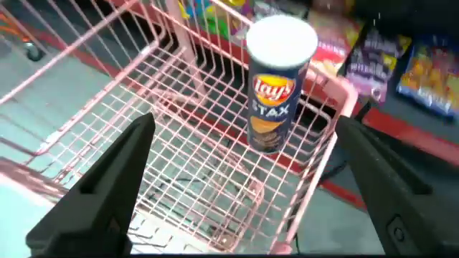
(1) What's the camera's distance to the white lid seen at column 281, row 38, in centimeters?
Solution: About 22.2 centimeters.
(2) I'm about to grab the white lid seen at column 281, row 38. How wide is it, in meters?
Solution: About 0.068 meters.
